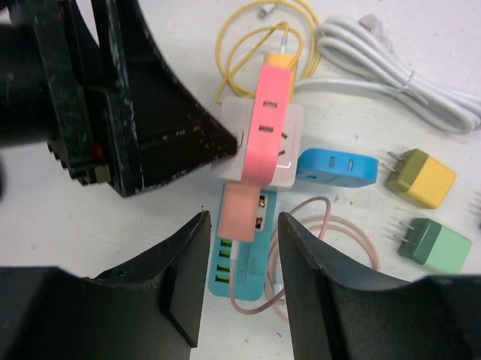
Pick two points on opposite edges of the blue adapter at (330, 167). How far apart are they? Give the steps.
Real span: about 5.5 cm
Opposite edges: (298, 162), (376, 174)
Apparent span = sqrt((376 - 298)^2 + (174 - 162)^2) = 79 px
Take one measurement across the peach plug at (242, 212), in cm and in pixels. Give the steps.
Real span: about 2.7 cm
Opposite edges: (221, 209), (256, 214)
Apparent span = sqrt((256 - 221)^2 + (214 - 209)^2) = 35 px
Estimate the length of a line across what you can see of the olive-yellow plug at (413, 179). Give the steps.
Real span: about 4.5 cm
Opposite edges: (402, 198), (429, 154)
Apparent span = sqrt((429 - 402)^2 + (198 - 154)^2) = 52 px
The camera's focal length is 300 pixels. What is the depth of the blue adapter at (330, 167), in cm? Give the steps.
Depth = focal length * real span / apparent span = 300 * 5.5 / 79 = 20.9 cm
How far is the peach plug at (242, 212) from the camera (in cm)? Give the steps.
Depth = focal length * real span / apparent span = 300 * 2.7 / 35 = 23.1 cm
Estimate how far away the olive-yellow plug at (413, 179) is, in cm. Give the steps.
Depth = focal length * real span / apparent span = 300 * 4.5 / 52 = 26.0 cm
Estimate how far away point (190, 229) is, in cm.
11.8
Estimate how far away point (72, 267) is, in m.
0.29
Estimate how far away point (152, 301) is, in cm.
6.1
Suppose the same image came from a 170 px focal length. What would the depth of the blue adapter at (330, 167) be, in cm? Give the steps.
Depth = focal length * real span / apparent span = 170 * 5.5 / 79 = 11.8 cm
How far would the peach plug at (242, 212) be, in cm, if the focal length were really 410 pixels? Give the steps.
Depth = focal length * real span / apparent span = 410 * 2.7 / 35 = 31.6 cm
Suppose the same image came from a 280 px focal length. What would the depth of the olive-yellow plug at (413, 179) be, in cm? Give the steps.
Depth = focal length * real span / apparent span = 280 * 4.5 / 52 = 24.2 cm
